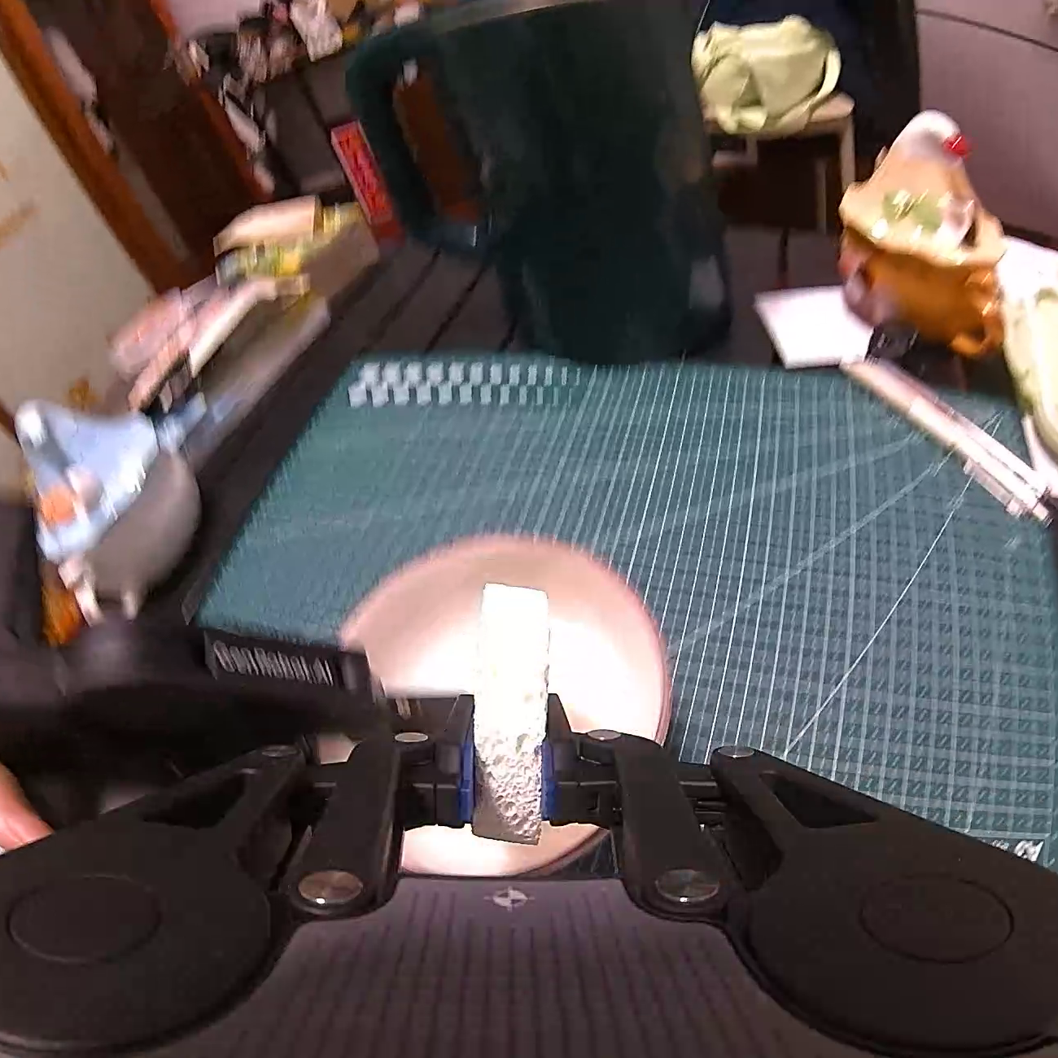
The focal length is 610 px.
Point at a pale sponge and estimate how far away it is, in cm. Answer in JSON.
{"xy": [516, 615], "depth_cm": 11.5}
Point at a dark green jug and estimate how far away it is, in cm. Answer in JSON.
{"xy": [570, 101], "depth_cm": 21.8}
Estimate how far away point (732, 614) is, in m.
0.237
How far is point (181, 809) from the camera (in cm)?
6.7
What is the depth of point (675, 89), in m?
0.218
